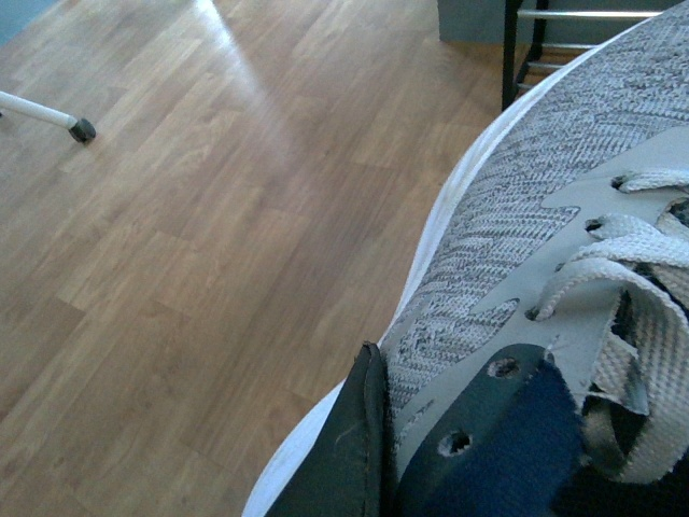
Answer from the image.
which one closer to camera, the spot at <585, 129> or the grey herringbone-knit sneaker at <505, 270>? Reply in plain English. In this photo, of the spot at <585, 129> and the grey herringbone-knit sneaker at <505, 270>, the one closer to the camera is the grey herringbone-knit sneaker at <505, 270>.
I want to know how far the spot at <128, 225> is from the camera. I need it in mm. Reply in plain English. Along the camera's viewing axis, the spot at <128, 225> is 898 mm out.
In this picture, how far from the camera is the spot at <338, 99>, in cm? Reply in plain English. The estimated depth of the spot at <338, 99> from the camera is 93.8 cm.
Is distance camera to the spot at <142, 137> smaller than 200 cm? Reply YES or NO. YES
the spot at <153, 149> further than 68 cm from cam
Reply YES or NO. YES
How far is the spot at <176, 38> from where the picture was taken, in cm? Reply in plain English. The distance from the camera to the spot at <176, 38> is 135.6 cm.
